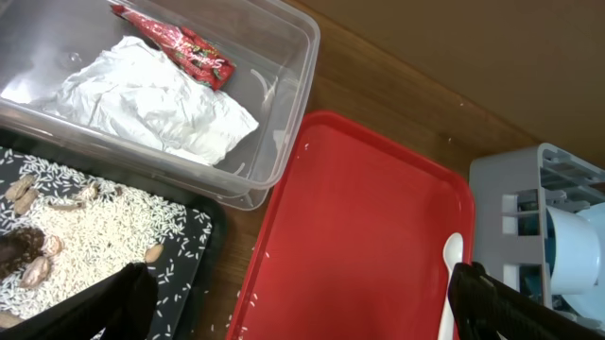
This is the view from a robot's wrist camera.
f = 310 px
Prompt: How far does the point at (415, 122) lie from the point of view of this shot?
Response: roughly 46.8 centimeters

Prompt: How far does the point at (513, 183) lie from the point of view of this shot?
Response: roughly 41.7 centimeters

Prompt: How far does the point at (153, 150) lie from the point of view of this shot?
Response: roughly 23.0 centimeters

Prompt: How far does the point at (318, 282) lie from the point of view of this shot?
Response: roughly 35.0 centimeters

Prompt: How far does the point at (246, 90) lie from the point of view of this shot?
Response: roughly 37.0 centimeters

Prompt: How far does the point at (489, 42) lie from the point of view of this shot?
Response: roughly 41.9 centimeters

